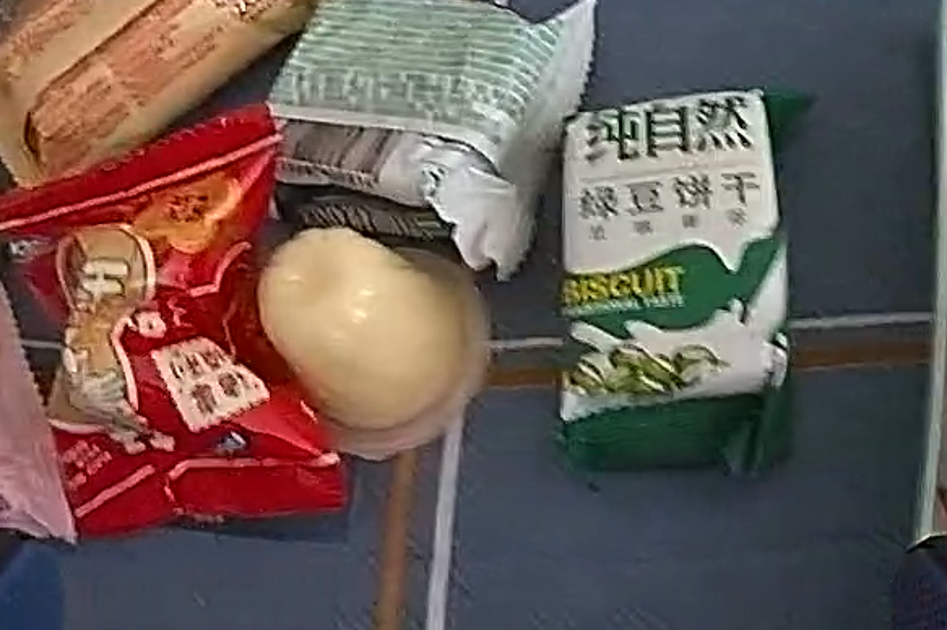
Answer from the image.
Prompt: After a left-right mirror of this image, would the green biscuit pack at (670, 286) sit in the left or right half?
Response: left

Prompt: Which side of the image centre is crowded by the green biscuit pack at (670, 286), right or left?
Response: right

